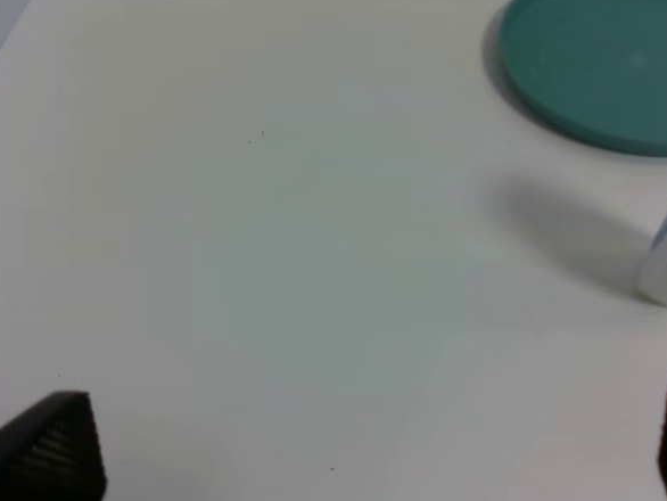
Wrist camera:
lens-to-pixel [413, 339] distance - 37.8 centimetres
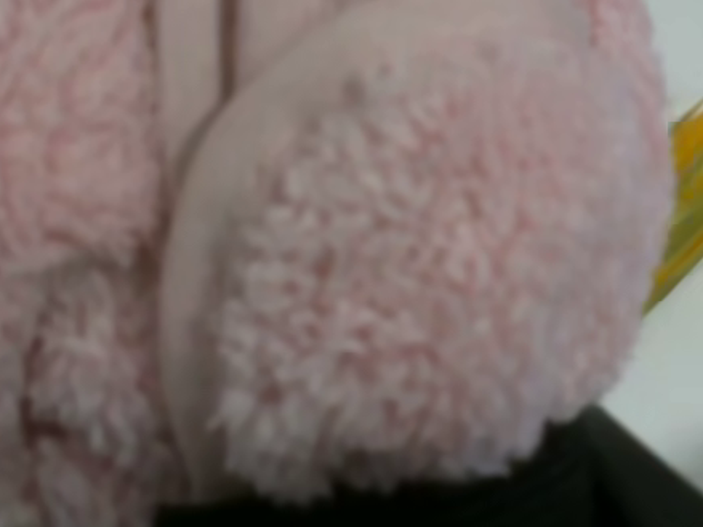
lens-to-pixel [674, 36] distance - 42.2 centimetres
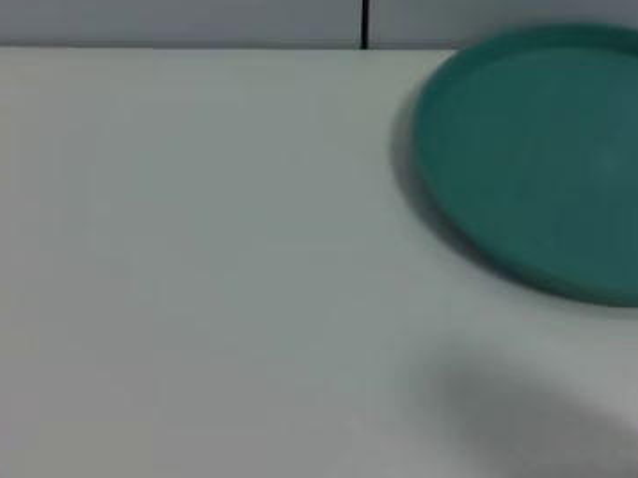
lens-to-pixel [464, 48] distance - 66.3 centimetres
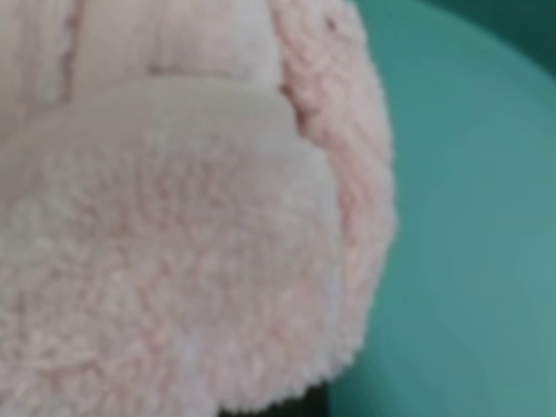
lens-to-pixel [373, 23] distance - 15.6 centimetres
